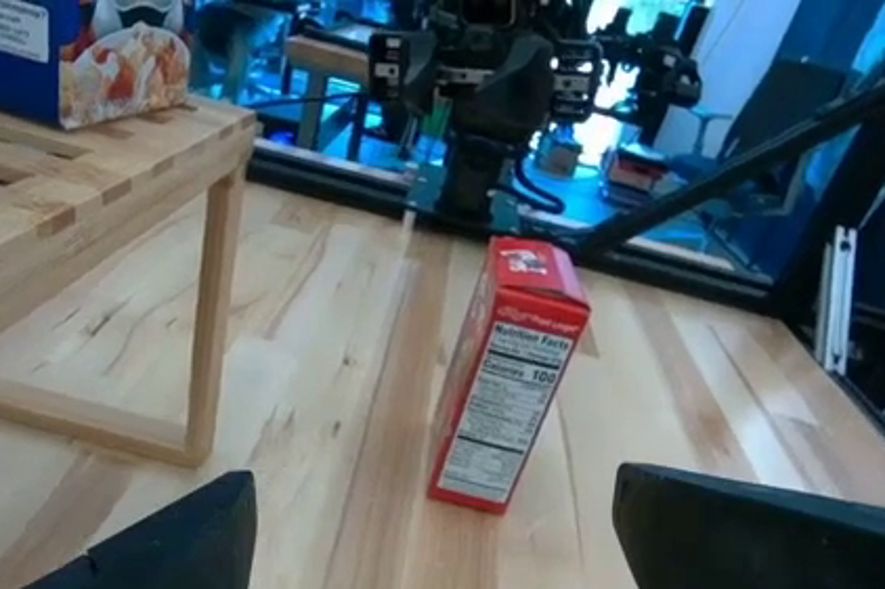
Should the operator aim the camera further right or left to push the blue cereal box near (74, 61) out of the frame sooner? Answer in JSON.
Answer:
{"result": "right"}
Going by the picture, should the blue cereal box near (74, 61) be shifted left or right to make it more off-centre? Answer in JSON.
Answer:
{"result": "left"}
